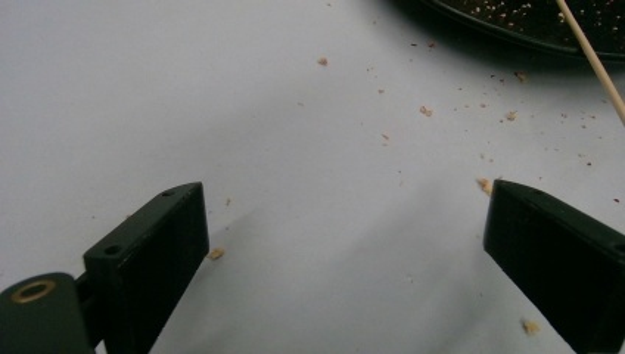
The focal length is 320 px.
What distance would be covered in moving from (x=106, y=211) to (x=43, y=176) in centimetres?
3.2

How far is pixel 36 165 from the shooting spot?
0.122 meters

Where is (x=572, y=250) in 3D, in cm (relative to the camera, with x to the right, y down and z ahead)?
(5.2, 1.5, 6.4)

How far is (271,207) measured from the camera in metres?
0.117

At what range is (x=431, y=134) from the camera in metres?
0.136

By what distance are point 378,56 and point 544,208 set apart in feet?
0.369

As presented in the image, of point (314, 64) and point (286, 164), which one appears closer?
point (286, 164)

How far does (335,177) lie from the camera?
0.125 metres

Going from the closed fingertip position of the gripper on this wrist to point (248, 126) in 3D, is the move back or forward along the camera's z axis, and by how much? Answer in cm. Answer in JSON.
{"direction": "forward", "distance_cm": 2.2}

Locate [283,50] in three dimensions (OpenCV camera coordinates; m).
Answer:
(-0.015, -0.063, 0.159)

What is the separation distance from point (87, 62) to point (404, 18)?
0.163m

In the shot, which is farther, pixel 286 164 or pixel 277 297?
pixel 286 164

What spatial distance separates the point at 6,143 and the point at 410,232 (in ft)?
0.529

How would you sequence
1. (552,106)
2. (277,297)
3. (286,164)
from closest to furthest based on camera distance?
(277,297) → (286,164) → (552,106)

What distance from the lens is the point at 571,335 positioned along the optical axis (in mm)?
66

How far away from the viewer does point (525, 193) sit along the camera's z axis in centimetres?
7.9

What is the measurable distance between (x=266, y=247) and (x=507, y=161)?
4.07 inches

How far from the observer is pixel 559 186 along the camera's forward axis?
4.99 inches

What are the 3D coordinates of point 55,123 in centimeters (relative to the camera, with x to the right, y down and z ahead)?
(-10.8, -2.3, 13.3)

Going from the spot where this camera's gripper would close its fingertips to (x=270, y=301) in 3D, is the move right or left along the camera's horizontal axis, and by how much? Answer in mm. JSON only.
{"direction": "left", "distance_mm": 23}

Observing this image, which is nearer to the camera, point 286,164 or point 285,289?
point 285,289

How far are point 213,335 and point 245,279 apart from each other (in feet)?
0.061

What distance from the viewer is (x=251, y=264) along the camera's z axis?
107 millimetres

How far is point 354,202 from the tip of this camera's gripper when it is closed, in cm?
0.9

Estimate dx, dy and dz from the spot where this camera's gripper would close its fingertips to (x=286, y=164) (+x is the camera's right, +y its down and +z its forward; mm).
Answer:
(-20, -13, 13)

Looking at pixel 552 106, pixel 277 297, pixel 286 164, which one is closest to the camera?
pixel 277 297

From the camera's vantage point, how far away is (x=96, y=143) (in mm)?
128
